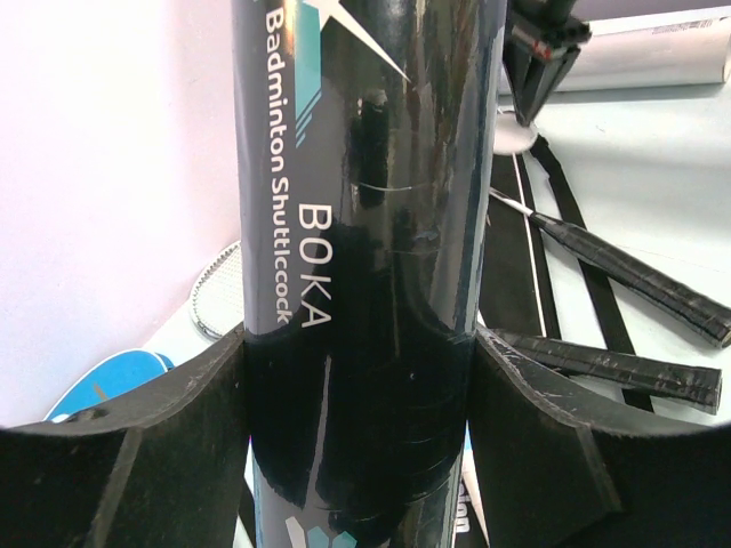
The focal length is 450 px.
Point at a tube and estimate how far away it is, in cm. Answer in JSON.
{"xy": [367, 99], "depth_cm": 8.4}
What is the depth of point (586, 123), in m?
0.554
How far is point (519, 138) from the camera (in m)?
0.476
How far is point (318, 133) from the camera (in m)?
0.087
